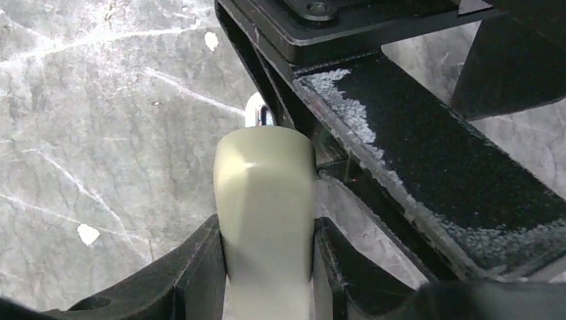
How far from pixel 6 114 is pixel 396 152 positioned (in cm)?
19.5

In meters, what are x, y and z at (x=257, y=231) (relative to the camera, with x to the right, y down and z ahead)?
(-0.007, 0.020, 0.119)

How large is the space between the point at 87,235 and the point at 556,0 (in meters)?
0.199

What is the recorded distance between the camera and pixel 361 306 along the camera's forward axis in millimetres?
68

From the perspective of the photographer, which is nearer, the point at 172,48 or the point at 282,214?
the point at 282,214

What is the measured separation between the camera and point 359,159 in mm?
68

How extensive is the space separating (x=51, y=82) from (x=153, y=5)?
0.058 meters

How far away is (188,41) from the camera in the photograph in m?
0.197

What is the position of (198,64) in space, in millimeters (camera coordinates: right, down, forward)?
(-39, -44, 198)

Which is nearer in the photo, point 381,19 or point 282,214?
point 381,19

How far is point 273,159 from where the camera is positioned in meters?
0.110

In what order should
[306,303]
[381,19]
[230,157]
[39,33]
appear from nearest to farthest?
1. [381,19]
2. [230,157]
3. [306,303]
4. [39,33]

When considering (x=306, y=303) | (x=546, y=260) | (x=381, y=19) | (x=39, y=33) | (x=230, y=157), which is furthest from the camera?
(x=39, y=33)

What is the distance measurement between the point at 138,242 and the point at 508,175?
174 millimetres

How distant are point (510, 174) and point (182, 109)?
0.523 ft

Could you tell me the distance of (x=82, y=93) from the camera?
0.196m

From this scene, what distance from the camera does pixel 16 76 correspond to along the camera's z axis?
195 mm

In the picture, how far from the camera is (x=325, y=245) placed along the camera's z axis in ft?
0.371

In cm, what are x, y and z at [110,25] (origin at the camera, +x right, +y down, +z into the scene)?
(-7.9, -6.1, 19.6)

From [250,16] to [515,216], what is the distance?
6.5 centimetres

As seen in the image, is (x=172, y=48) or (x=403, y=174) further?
(x=172, y=48)

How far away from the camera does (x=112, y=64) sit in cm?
19.6

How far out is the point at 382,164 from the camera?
0.064 meters
